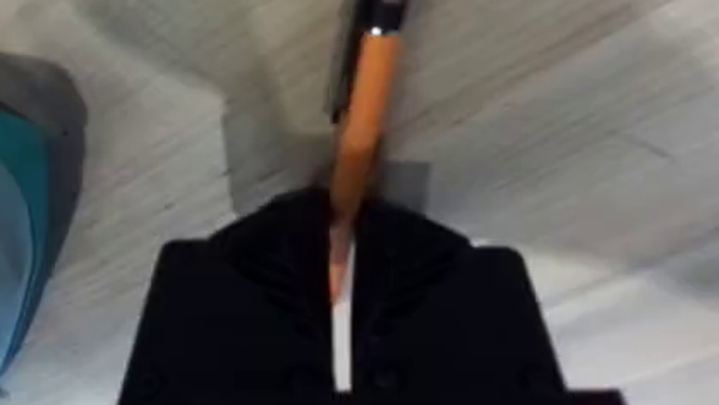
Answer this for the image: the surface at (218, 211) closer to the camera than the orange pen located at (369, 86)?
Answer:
no
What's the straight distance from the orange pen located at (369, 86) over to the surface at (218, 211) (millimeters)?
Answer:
69 mm
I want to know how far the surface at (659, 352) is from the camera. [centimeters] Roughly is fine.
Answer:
25 cm
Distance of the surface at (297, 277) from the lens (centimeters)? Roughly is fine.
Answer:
16 cm
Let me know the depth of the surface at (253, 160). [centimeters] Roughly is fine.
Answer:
20 cm
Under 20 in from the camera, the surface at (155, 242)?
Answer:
yes
